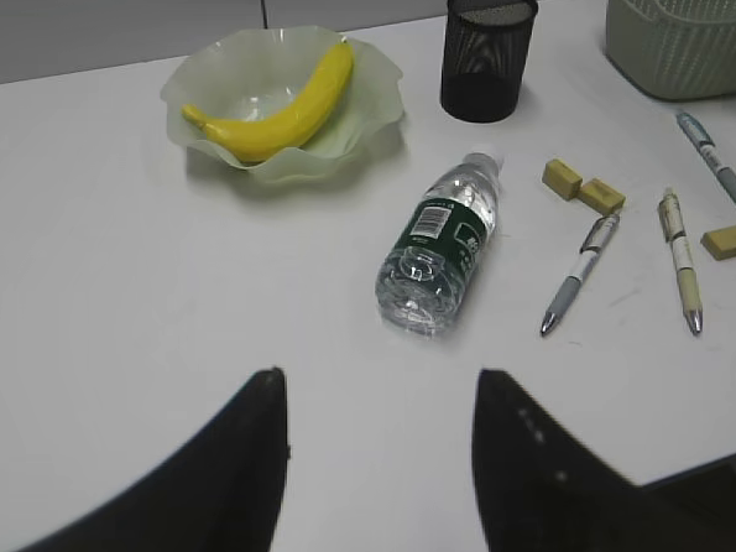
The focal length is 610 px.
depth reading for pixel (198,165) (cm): 54.3
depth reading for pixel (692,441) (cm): 37.2
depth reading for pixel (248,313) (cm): 43.4
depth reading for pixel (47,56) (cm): 62.7
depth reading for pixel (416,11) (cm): 71.1
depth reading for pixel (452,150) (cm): 55.6
